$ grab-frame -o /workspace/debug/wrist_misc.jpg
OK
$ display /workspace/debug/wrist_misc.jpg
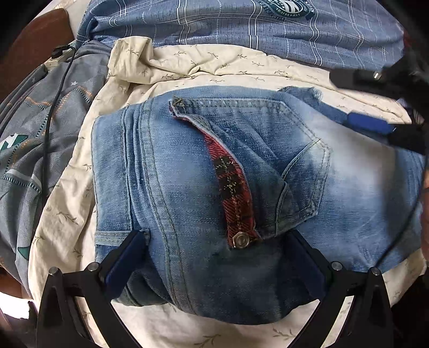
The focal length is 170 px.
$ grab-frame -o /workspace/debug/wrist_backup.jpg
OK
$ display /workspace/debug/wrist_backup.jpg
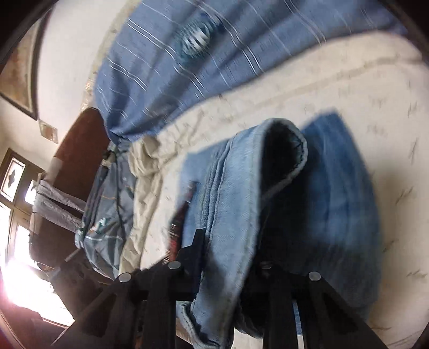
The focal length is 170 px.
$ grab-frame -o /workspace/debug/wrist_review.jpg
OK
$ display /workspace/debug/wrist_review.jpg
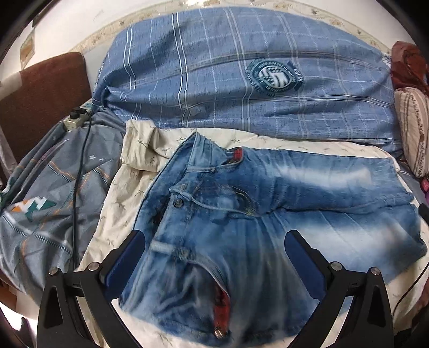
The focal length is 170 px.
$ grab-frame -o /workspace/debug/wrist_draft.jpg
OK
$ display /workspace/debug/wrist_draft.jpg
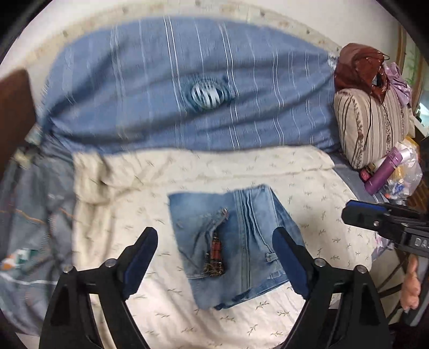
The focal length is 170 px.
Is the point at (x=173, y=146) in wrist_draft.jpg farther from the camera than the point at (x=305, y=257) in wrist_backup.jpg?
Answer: Yes
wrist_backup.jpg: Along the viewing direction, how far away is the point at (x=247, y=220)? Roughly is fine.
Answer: About 8 cm
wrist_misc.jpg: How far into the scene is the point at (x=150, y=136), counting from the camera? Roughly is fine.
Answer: About 11 cm
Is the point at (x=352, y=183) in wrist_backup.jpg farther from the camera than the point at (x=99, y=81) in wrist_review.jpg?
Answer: No
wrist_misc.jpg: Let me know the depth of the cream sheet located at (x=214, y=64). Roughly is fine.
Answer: About 26 cm
